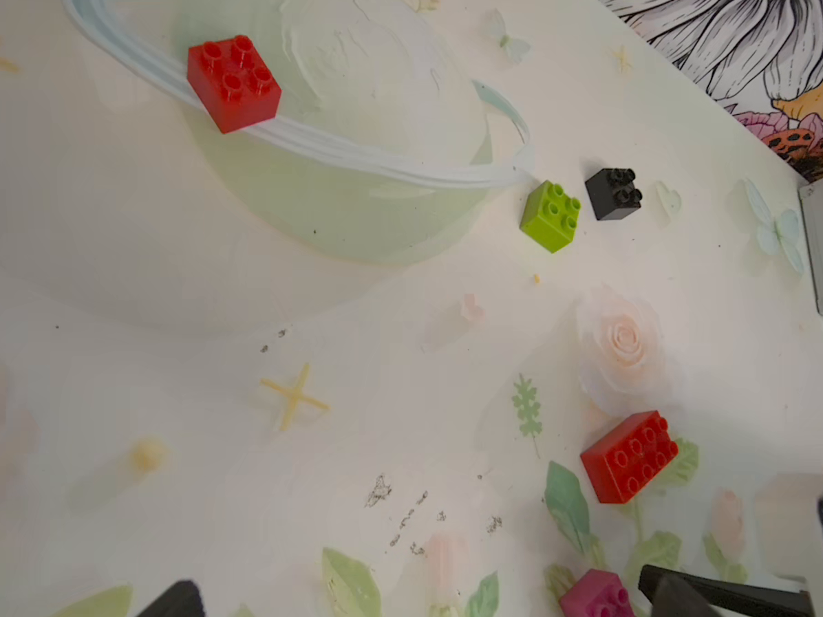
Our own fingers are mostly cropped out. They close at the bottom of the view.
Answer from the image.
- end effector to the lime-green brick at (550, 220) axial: 25.1 cm.
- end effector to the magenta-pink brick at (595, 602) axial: 10.5 cm.
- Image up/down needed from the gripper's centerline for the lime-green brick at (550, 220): Up.
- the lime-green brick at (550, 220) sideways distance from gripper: Right: 7.9 cm.
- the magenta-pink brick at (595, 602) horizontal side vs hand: Right.
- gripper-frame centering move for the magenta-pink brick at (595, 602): Right: 9.0 cm, down: 14.4 cm.
